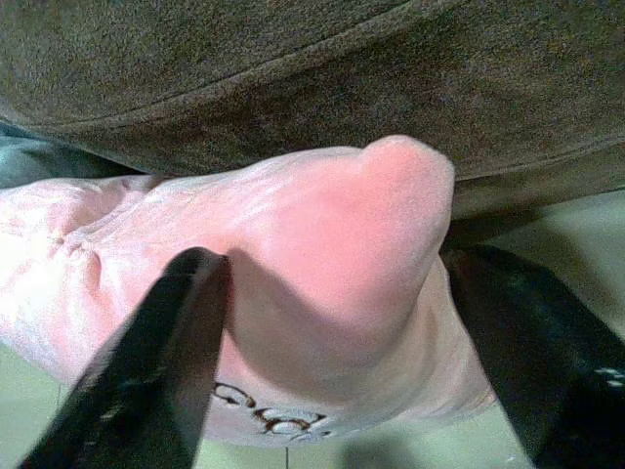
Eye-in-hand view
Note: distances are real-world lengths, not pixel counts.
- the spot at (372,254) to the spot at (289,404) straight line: 58 millimetres
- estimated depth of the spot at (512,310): 75 millimetres
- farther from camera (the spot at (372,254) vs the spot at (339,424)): the spot at (339,424)
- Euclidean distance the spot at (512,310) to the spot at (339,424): 85 millimetres
